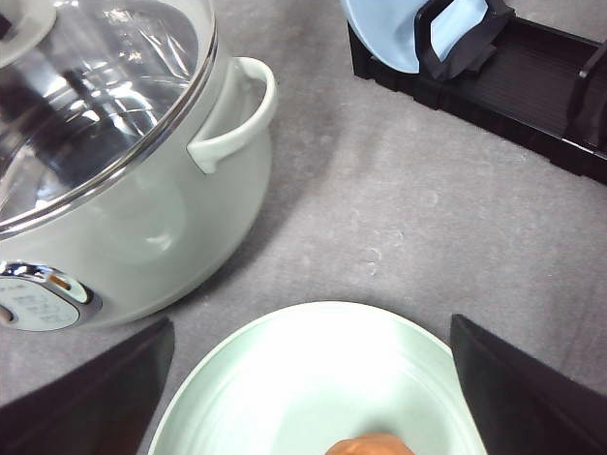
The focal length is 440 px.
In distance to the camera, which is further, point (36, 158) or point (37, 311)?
point (36, 158)

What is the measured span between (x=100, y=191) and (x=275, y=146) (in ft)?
0.647

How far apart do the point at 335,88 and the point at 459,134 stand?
0.126 meters

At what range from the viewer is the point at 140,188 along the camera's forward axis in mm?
227

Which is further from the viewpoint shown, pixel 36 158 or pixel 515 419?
pixel 36 158

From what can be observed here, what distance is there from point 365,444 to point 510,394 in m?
0.131

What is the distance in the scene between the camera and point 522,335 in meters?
0.268

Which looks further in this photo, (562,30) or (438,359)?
(562,30)

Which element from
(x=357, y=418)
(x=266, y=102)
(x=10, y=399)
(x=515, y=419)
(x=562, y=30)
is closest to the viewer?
(x=515, y=419)

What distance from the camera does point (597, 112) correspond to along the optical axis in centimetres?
30.5

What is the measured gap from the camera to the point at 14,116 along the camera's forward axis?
1.202ft

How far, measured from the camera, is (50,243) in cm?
22.1

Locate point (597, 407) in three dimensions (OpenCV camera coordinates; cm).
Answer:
(5.3, 3.2, 7.7)

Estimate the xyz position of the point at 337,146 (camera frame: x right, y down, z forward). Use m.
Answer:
(0.029, -0.070, 0.376)

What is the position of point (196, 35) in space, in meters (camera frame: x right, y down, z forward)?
(-0.068, -0.123, 0.282)

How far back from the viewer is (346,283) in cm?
30.9

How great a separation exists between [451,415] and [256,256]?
171 millimetres

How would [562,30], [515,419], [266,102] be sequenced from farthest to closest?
[562,30]
[266,102]
[515,419]

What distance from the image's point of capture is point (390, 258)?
0.312m

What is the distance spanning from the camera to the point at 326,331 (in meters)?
0.280

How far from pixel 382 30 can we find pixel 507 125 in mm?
123

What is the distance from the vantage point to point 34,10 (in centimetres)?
24.6

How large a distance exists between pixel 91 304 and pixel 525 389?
0.796 feet
